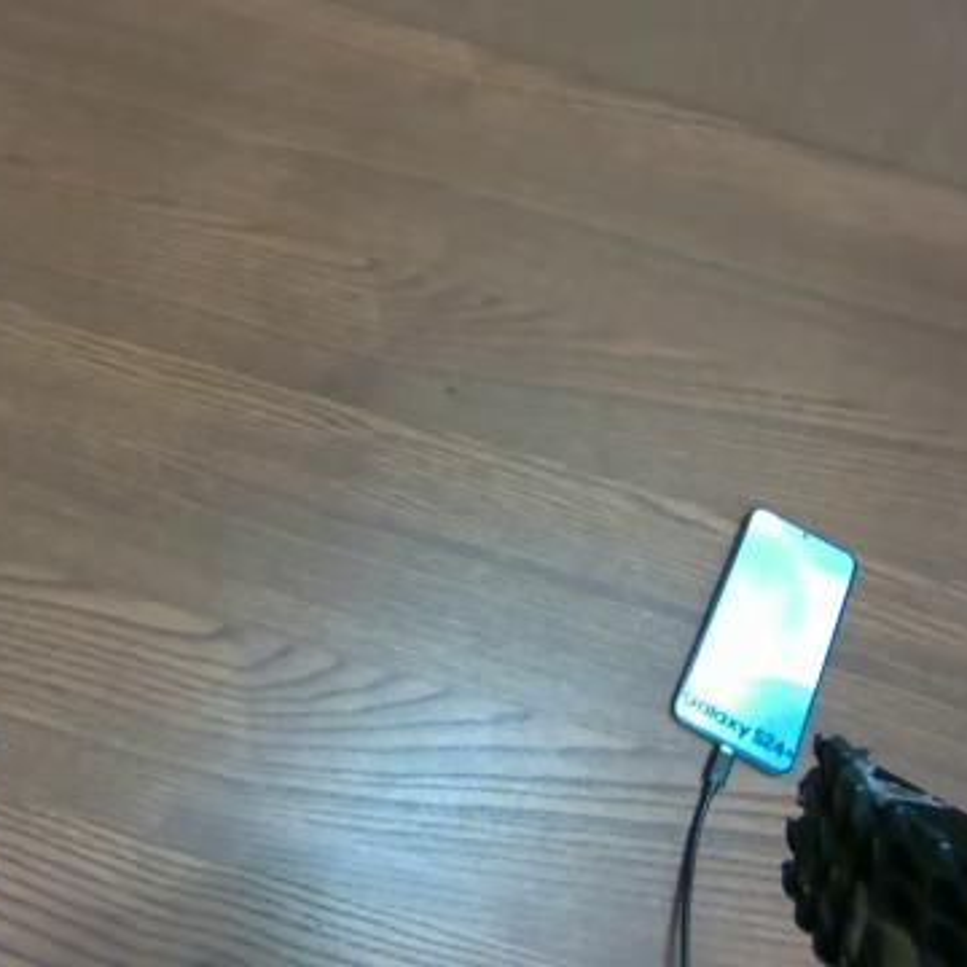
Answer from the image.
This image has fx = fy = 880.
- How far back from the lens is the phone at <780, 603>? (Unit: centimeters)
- 55.2 cm
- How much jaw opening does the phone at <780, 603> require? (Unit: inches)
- 3.1 in
